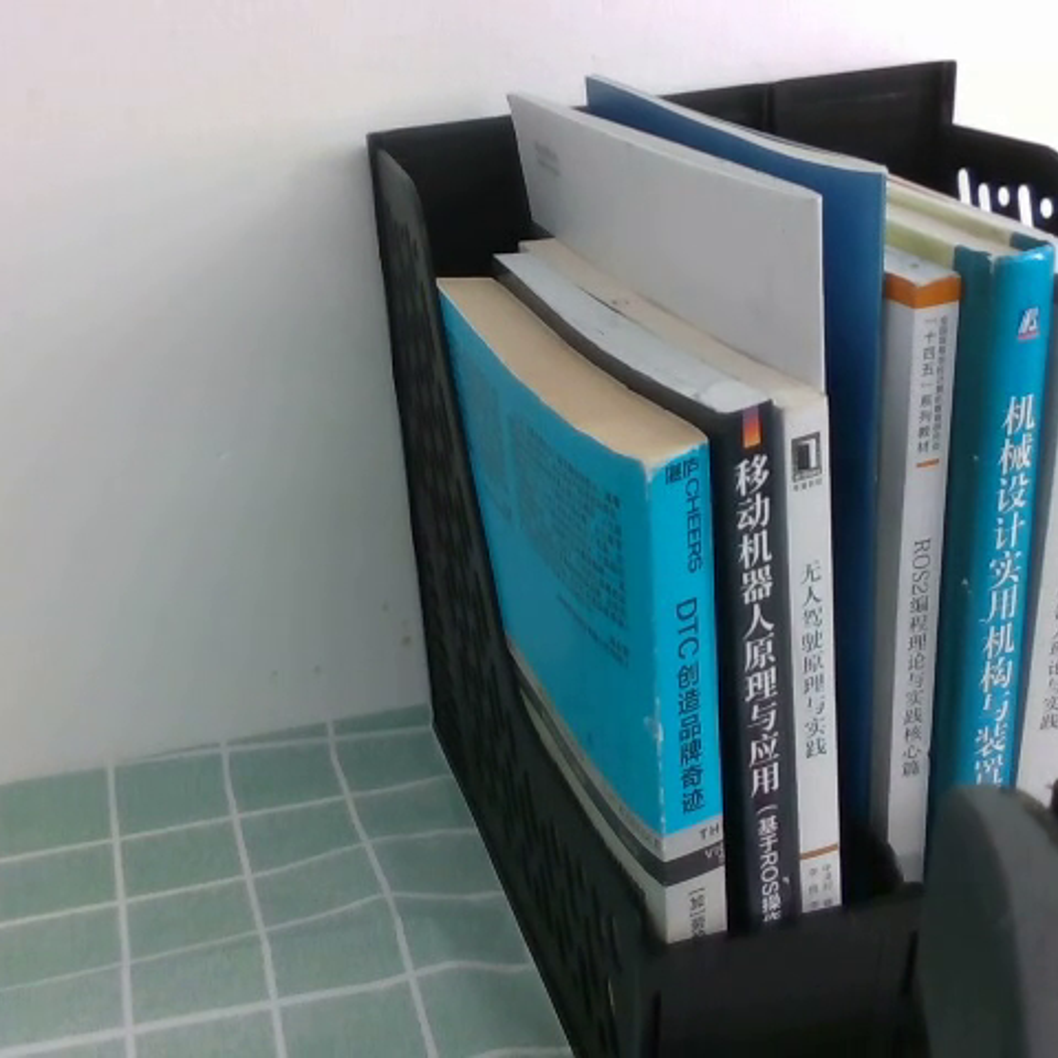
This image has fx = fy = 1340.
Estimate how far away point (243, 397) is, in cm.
59.5
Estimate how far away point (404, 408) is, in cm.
60.1
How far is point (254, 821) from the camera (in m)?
0.625
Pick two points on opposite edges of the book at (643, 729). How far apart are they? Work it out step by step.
Real size: about 17.8 cm
Edge pixels: (567, 347), (685, 937)
Size in pixels = sqrt((685 - 567)^2 + (937 - 347)^2) = 602 px
